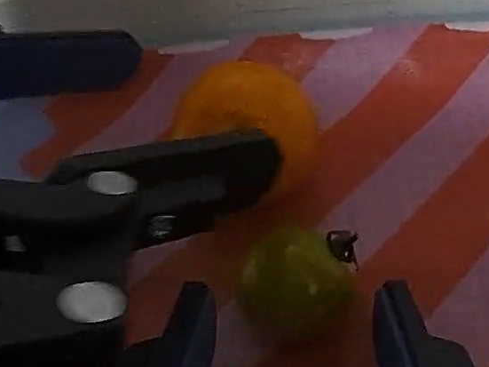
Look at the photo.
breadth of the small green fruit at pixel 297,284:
2.6 centimeters
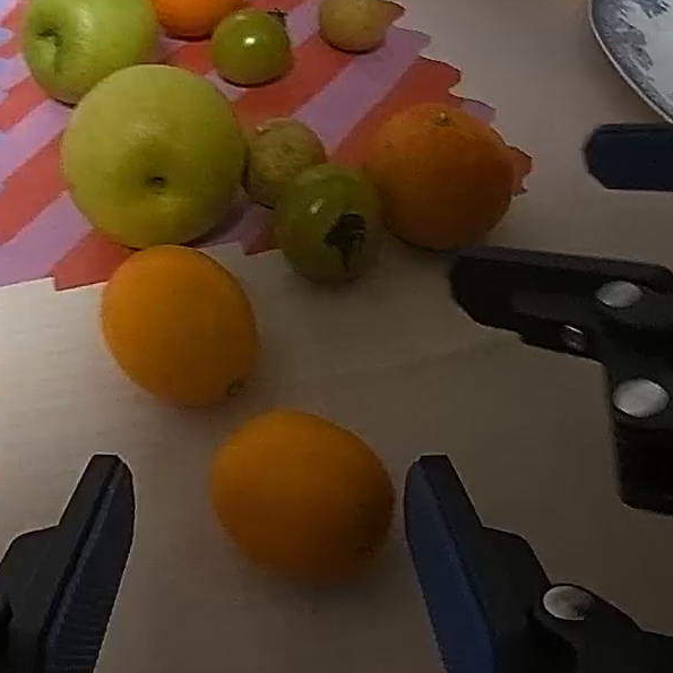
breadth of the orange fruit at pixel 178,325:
3.4 centimeters
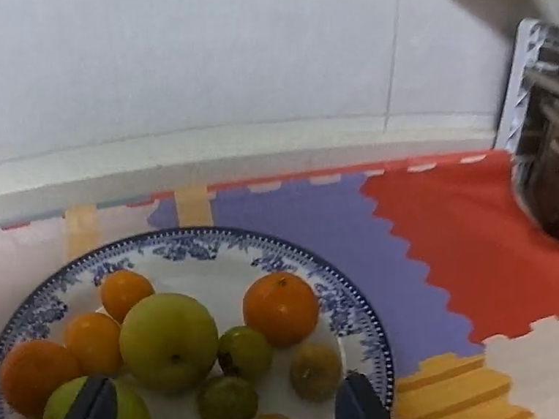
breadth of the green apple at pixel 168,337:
4.7 centimeters
